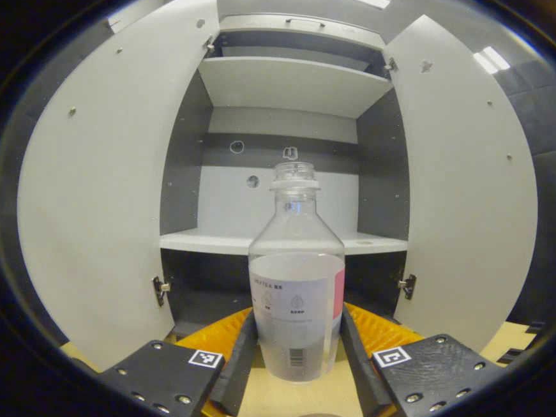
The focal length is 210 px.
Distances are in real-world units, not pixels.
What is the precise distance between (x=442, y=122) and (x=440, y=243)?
0.809 ft

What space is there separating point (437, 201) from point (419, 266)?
5.55 inches

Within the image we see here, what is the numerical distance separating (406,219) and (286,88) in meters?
0.503

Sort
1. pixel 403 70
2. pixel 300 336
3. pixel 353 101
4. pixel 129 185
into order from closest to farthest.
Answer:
1. pixel 300 336
2. pixel 129 185
3. pixel 403 70
4. pixel 353 101

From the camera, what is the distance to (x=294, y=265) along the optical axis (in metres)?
0.098

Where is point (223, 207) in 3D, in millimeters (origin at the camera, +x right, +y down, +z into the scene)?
(-160, -4, 584)

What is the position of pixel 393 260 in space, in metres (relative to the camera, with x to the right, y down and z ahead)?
(0.253, 0.132, 0.386)

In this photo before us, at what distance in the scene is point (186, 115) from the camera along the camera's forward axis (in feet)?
1.285

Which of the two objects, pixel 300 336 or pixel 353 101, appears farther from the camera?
pixel 353 101

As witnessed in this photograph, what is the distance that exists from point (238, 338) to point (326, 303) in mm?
58

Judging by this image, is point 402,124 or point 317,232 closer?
point 317,232

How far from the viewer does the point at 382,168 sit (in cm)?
48.6

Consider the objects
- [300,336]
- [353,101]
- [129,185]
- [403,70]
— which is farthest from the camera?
[353,101]

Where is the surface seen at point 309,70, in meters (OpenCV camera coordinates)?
(0.072, -0.392, 0.396)

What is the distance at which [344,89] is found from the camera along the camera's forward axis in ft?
1.502

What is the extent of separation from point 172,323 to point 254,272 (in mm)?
346

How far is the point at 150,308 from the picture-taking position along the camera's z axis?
0.787 feet

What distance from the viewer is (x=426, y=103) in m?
0.280

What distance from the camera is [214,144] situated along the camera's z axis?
582 millimetres

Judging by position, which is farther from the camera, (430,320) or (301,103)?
(301,103)

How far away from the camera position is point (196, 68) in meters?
0.342

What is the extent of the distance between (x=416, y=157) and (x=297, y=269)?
39.5 centimetres

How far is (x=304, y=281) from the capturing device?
9.6cm
